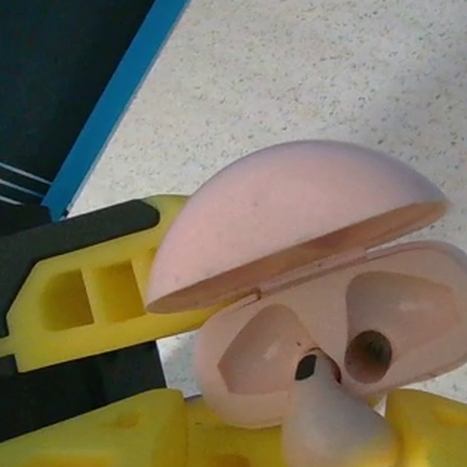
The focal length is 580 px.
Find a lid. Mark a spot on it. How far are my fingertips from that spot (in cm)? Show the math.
Where the fingertips would meet: pixel (283, 417), depth: about 9.3 cm
Lid: pixel (297, 203), depth: about 7.6 cm
Forward = object depth - fingertip depth = 7.6 - 9.3 = -1.7 cm
Right of the fingertips: about 0.2 cm
Down from the fingertips: about -3.4 cm
Total distance = sqrt(forward^2 + right^2 + down^2) = sqrt((-1.7)^2 + 0.2^2 + (-3.4)^2) = 3.8 cm
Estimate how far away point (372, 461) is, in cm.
7.5
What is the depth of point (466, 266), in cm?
8.5
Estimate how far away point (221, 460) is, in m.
0.10
